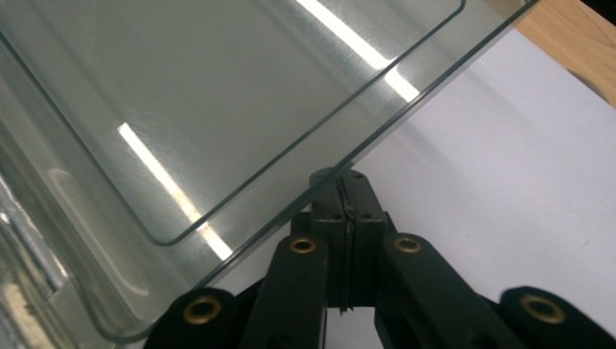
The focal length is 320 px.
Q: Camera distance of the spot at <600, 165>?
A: The camera is separated from the spot at <600, 165> by 139 millimetres.
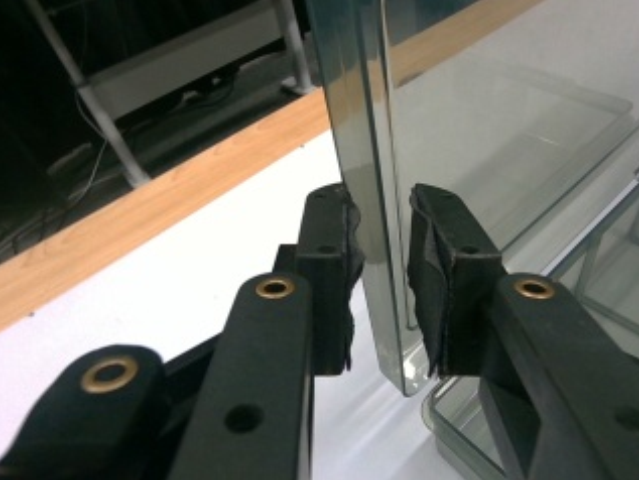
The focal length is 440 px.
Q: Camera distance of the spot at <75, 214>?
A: The camera is separated from the spot at <75, 214> by 1531 millimetres.
